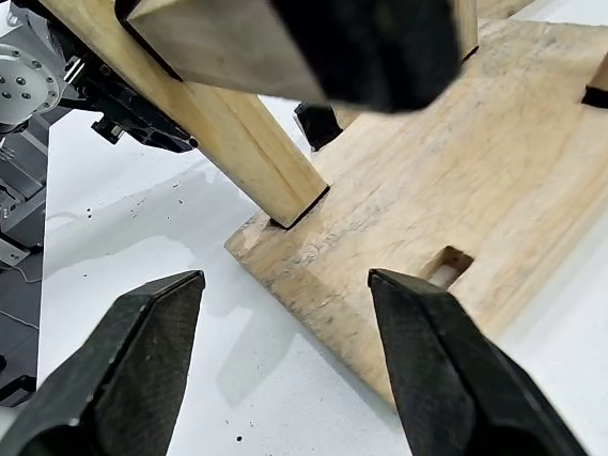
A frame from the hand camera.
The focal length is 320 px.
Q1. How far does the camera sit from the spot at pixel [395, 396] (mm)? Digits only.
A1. 82

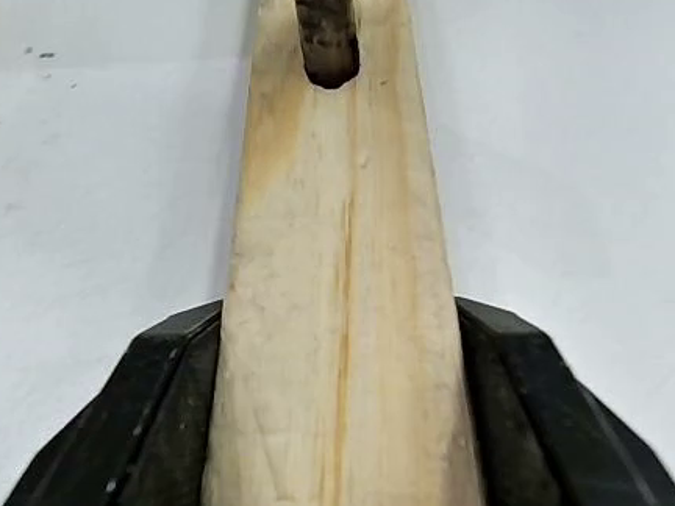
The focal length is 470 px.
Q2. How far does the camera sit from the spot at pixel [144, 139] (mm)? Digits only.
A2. 128

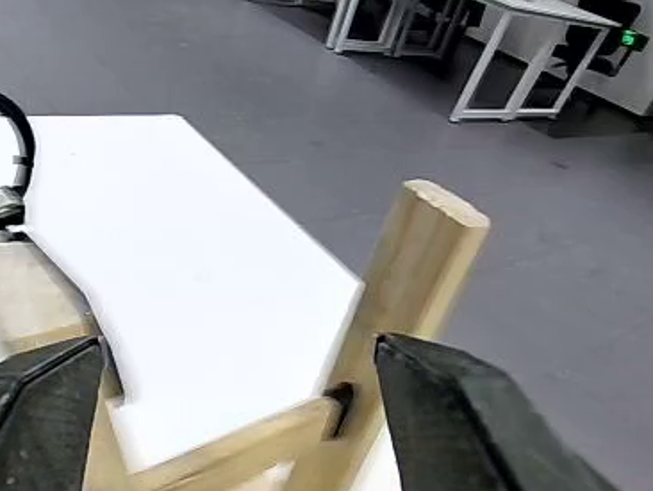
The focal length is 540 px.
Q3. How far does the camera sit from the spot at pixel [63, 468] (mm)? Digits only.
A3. 76

